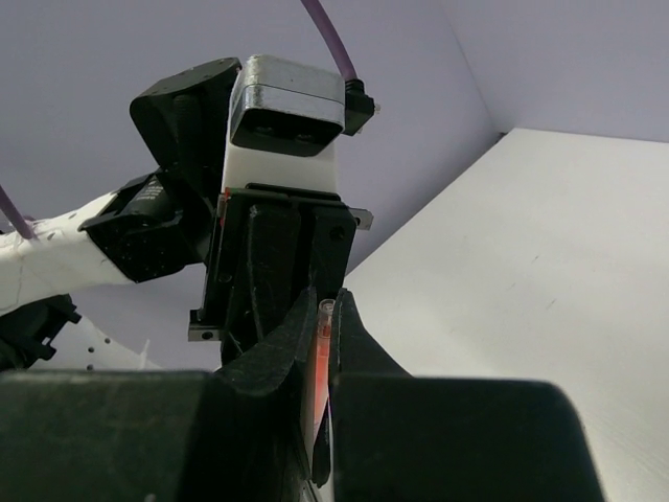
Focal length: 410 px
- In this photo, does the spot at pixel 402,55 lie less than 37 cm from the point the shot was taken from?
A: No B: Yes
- A
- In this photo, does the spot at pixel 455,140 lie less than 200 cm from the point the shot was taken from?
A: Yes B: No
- A
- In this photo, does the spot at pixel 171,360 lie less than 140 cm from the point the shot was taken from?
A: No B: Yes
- B
